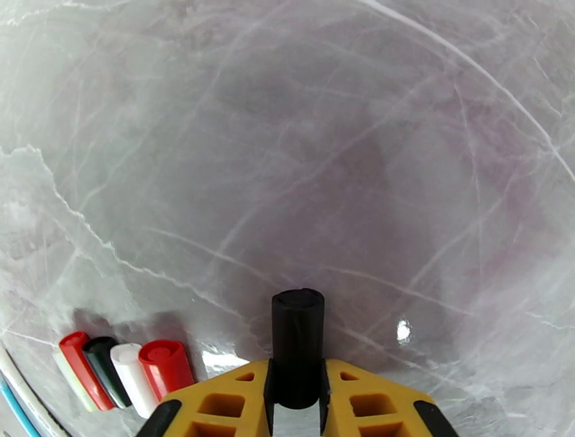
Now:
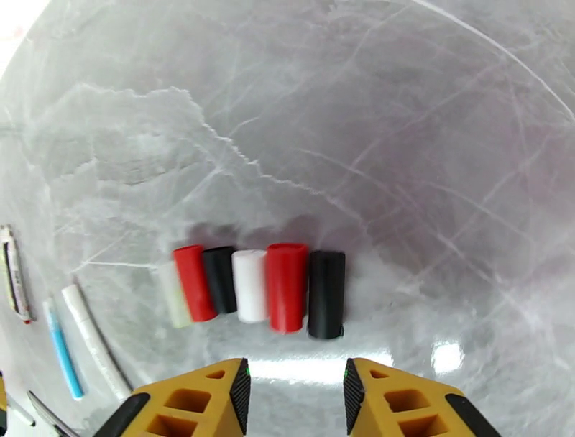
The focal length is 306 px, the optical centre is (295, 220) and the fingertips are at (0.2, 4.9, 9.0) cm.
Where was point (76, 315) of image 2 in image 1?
[11, 378]
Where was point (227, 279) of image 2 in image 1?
[114, 375]
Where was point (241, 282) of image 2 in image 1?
[126, 379]
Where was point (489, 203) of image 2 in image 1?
[419, 283]
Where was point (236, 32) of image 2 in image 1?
[80, 66]
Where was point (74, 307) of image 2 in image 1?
[8, 369]
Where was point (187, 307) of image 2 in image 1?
[88, 395]
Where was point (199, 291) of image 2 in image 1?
[93, 382]
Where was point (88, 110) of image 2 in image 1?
out of view
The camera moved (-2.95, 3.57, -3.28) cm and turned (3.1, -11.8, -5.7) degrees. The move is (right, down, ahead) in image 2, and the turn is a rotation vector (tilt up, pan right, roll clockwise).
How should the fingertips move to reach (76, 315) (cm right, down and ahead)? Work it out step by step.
In image 1: (11, 378)
Lens distortion: too large to triangulate
Depth by eye ≈ 19.2 cm
Right of the camera ≈ -18.4 cm
Down from the camera ≈ 8.0 cm
Offset = (right, down, depth) − fingertips = (-18.4, 8.0, 19.2) − (0.2, 4.9, 9.0) = (-18.6, 3.1, 10.2) cm
Would the fingertips close on that exact spot? no
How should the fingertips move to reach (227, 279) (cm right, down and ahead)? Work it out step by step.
In image 1: (114, 375)
Lens distortion: too large to triangulate
Depth by eye ≈ 13.8 cm
Right of the camera ≈ -3.2 cm
Down from the camera ≈ 2.8 cm
Offset = (right, down, depth) − fingertips = (-3.2, 2.8, 13.8) − (0.2, 4.9, 9.0) = (-3.4, -2.1, 4.8) cm
Would the fingertips close on that exact spot? no
